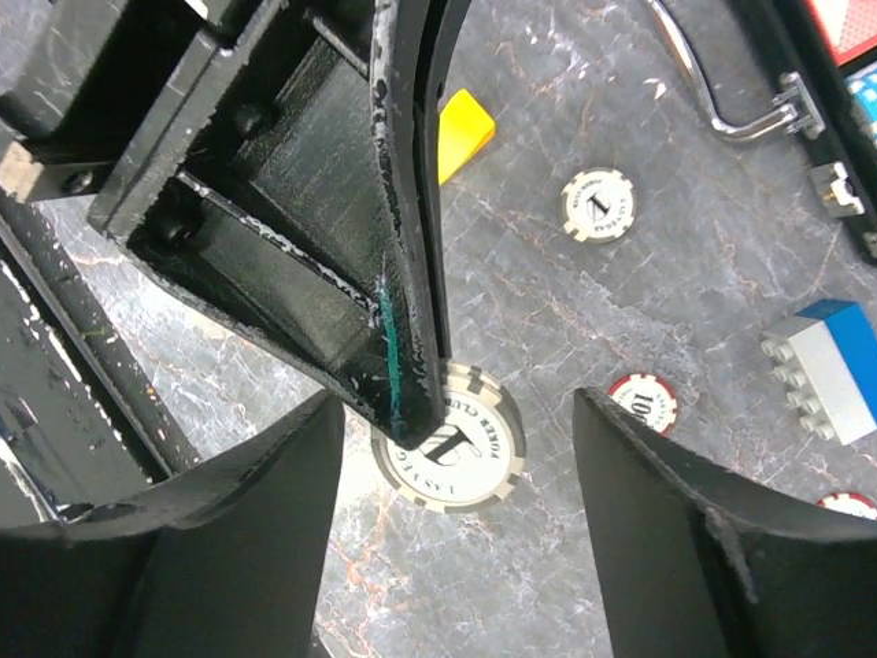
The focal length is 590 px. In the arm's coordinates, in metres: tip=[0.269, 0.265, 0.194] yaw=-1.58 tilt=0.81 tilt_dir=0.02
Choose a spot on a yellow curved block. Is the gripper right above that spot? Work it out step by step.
Yellow curved block: pixel (465, 119)
Spot straight below the gripper: (459, 399)
Offset right in the picture ~ -0.004 m
Offset up in the picture ~ 0.112 m
Picture right, in the arm's axes = (cos(yaw), sin(yaw)) = (cos(-1.58), sin(-1.58)) = (-0.009, -1.000)
Picture up, in the arm's axes = (-sin(yaw), cos(yaw)) = (1.000, -0.009)
Move = offset right * picture right + offset up * picture up = -0.004 * (-0.009, -1.000) + 0.112 * (1.000, -0.009) = (0.112, 0.003) m
Target = tip + move = (0.269, 0.265) + (0.112, 0.003) = (0.381, 0.268) m
Distance to move = sqrt(0.112**2 + 0.003**2) = 0.112 m
Lined up (within 0.02 m)? 0.112 >= 0.02, so no
